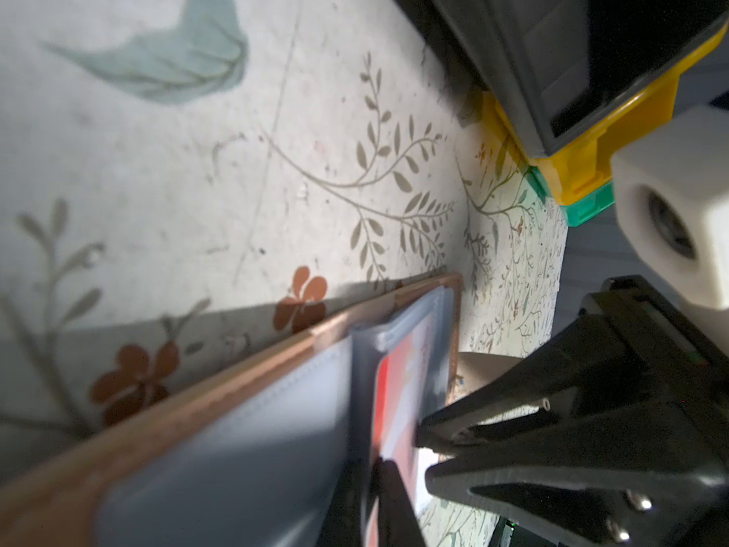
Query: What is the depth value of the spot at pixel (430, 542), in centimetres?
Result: 19.6 centimetres
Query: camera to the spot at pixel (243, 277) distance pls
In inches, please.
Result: 2.6 inches
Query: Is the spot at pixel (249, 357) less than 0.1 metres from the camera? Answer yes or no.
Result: yes
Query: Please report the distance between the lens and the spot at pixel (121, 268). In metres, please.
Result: 0.050 metres
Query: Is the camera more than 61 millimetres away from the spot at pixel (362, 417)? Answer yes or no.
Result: yes
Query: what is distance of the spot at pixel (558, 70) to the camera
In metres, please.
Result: 0.101 metres
